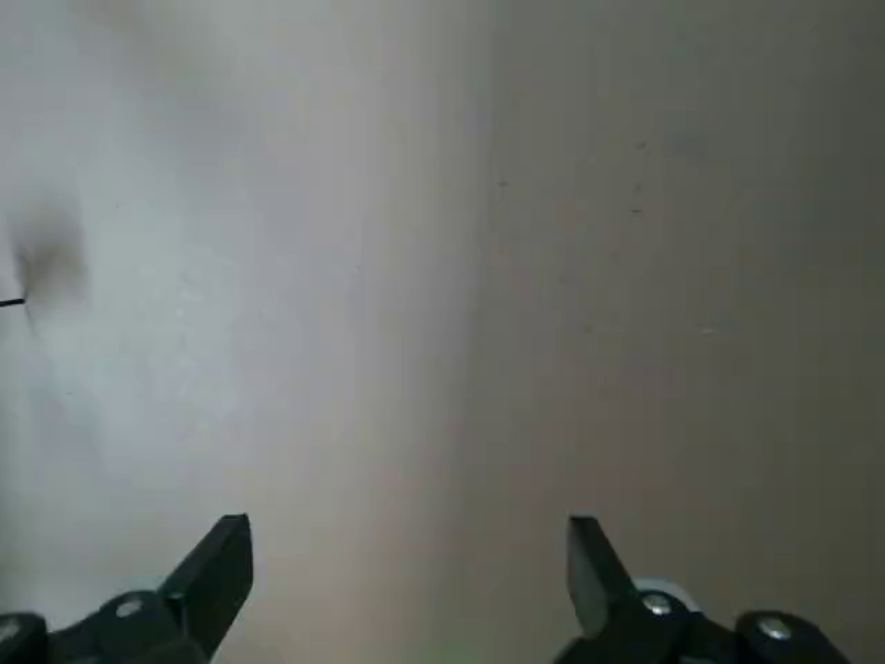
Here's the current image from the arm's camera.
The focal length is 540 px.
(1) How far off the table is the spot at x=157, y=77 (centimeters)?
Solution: 0.0cm
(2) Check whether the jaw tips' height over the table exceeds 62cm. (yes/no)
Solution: No
